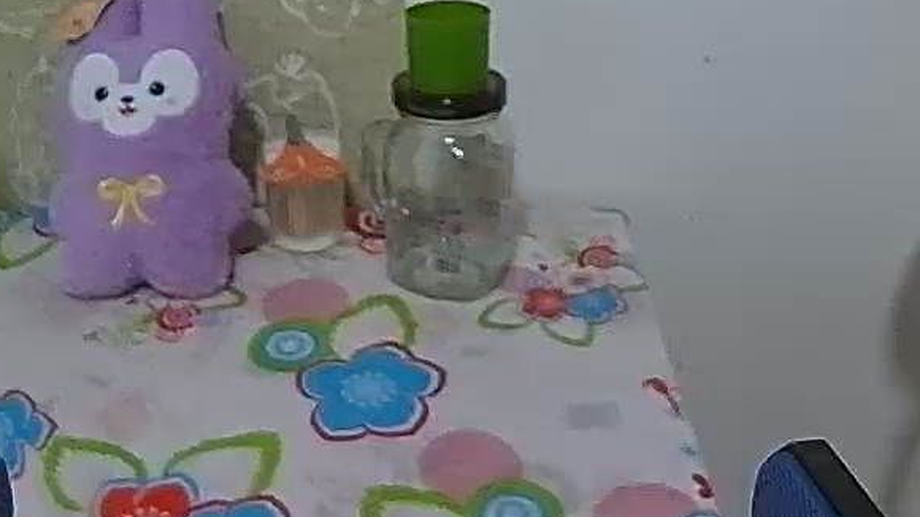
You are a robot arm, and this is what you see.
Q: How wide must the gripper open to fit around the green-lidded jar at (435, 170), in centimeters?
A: 10 centimeters
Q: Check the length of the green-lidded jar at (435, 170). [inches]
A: I'd say 8 inches.
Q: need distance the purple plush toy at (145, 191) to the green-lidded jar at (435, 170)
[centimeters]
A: Around 19 centimeters.
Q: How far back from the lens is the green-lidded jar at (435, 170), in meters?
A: Depth: 0.60 meters.
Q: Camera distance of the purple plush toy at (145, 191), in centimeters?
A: Looks like 63 centimeters.
